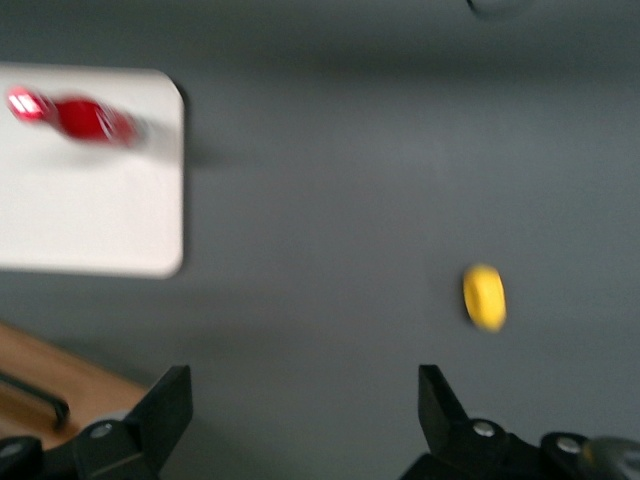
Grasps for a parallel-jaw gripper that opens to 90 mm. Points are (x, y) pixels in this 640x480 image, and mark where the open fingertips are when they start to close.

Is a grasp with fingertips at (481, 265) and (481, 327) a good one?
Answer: Yes

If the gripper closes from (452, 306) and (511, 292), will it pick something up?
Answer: Yes

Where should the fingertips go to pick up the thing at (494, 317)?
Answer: [[461, 317], [501, 272]]

